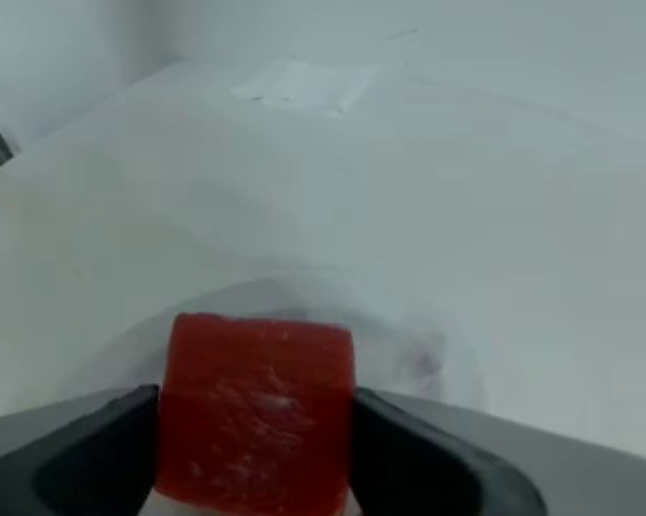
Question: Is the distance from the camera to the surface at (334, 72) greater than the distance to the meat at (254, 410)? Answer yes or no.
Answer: Yes.

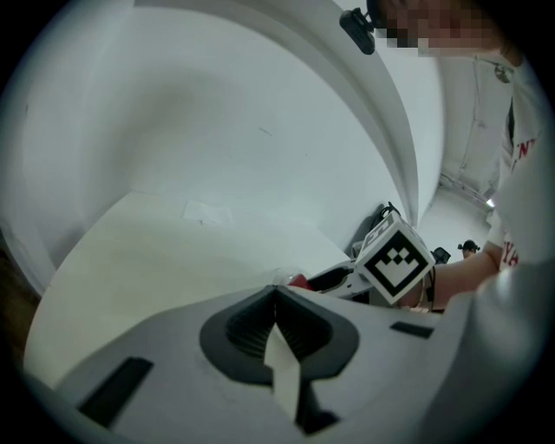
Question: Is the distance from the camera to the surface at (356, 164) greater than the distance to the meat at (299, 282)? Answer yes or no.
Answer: Yes.

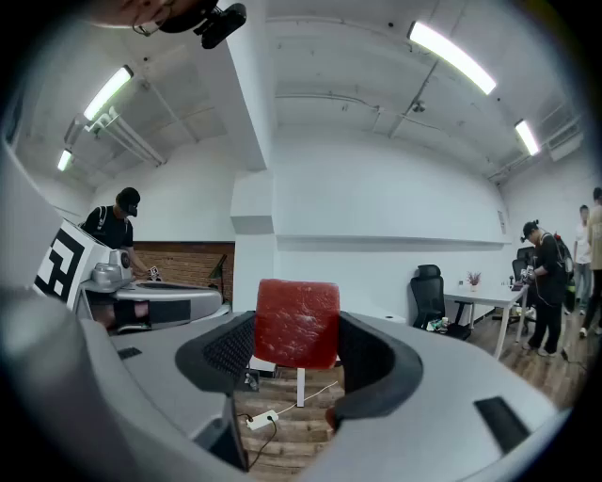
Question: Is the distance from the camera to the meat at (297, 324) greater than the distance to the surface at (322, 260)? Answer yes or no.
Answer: No.

